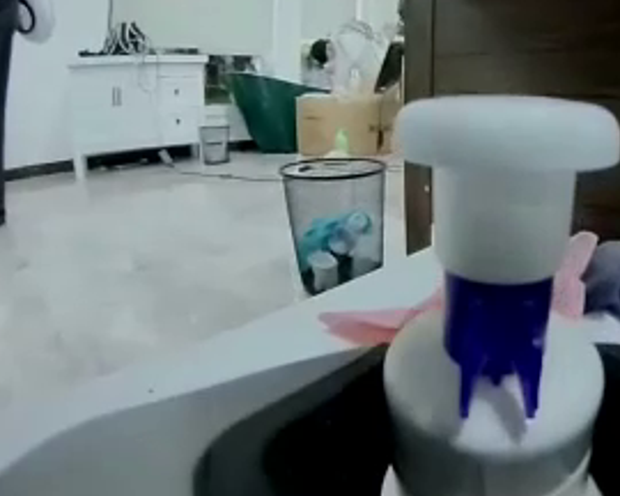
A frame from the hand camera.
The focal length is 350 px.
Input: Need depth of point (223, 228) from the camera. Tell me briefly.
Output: Point (223, 228) lies at roughly 132.2 centimeters from the camera.
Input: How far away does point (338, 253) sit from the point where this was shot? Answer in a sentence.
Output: As far as I can tell, point (338, 253) is 78.5 centimeters from the camera.
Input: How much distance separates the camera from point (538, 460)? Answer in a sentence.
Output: Relative to the camera, point (538, 460) sits at a depth of 6.8 centimeters.
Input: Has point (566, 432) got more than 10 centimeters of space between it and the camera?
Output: No
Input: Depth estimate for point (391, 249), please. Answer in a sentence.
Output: From the viewpoint of this photo, point (391, 249) is 94.7 centimeters away.
